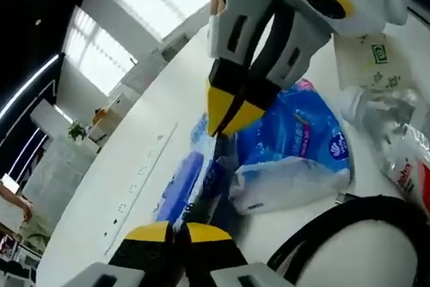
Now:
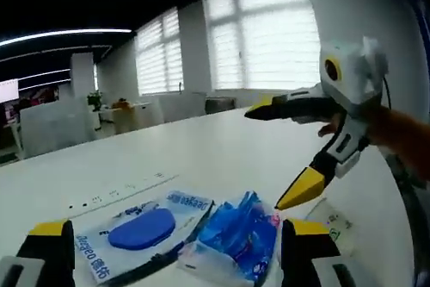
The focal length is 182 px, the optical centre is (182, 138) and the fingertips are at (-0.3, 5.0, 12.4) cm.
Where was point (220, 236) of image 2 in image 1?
[261, 140]
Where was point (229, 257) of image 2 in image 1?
[294, 158]
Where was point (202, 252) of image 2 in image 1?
[258, 178]
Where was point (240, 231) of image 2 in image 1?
[282, 119]
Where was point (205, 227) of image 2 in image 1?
[237, 145]
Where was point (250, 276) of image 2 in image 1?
[337, 163]
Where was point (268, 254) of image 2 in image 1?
[334, 123]
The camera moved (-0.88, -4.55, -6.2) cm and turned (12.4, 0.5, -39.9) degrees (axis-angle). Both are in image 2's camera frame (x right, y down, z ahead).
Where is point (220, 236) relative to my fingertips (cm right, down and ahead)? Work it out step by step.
Match in image 1: (261, 140)
Lens distortion: too large to triangulate
Depth by eye ≈ 16.5 cm
Right of the camera ≈ 3.9 cm
Down from the camera ≈ 10.1 cm
Offset = (right, down, depth) - fingertips = (3.9, 10.1, 16.5) - (-0.3, 5.0, 12.4) = (4.2, 5.1, 4.1) cm
Would closing now pinch that exact spot? no
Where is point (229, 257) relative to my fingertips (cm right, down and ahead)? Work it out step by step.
Match in image 1: (294, 158)
Lens distortion: too large to triangulate
Depth by eye ≈ 14.7 cm
Right of the camera ≈ 4.6 cm
Down from the camera ≈ 11.7 cm
Offset = (right, down, depth) - fingertips = (4.6, 11.7, 14.7) - (-0.3, 5.0, 12.4) = (4.9, 6.7, 2.3) cm
Would closing now pinch that exact spot? no
